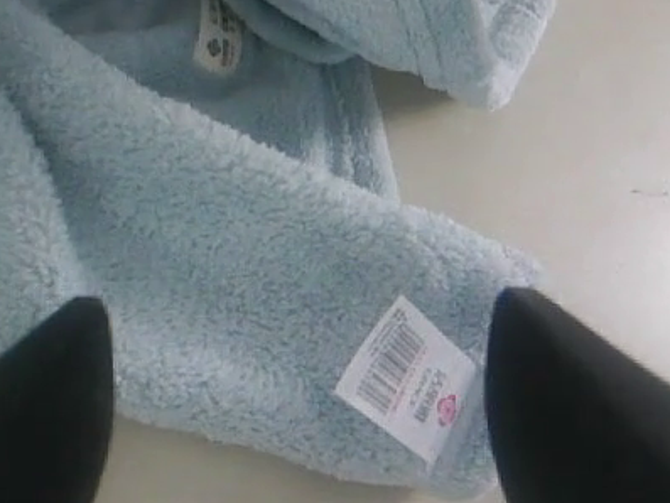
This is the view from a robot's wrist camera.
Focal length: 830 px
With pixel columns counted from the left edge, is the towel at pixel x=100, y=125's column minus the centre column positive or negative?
negative
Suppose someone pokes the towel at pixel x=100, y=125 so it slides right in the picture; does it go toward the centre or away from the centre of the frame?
toward the centre
